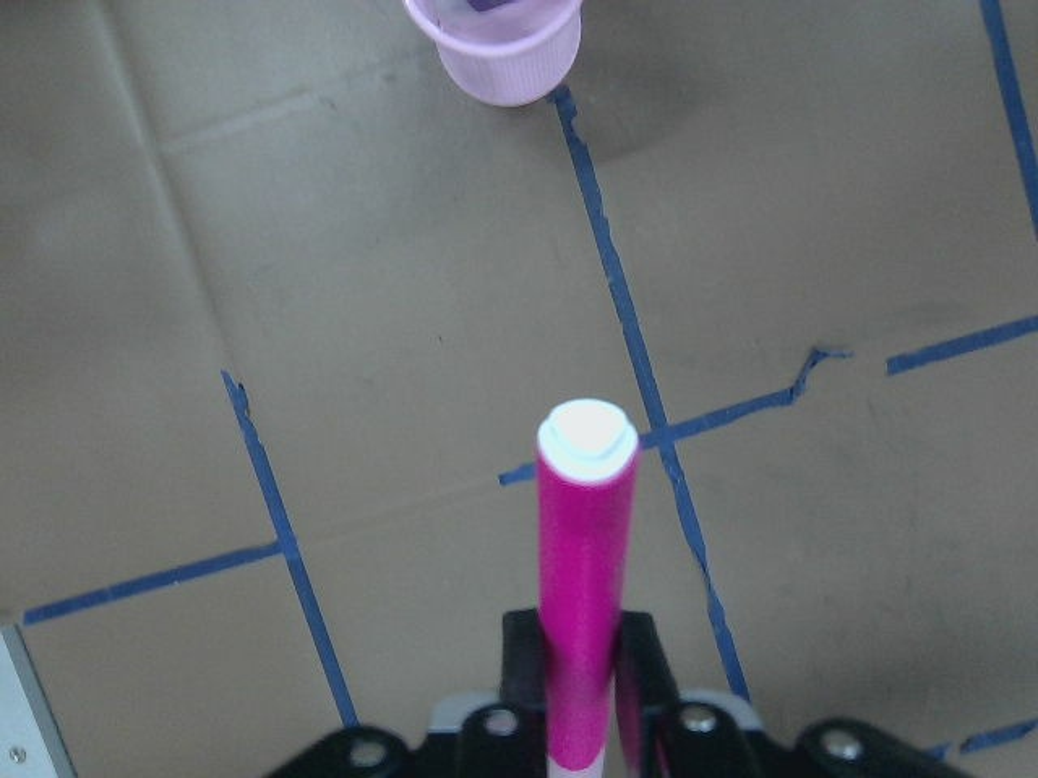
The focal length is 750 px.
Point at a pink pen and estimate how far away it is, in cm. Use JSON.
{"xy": [586, 438], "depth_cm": 10.8}
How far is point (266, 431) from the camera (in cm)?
45.6
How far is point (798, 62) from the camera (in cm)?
41.7
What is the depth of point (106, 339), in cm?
45.4
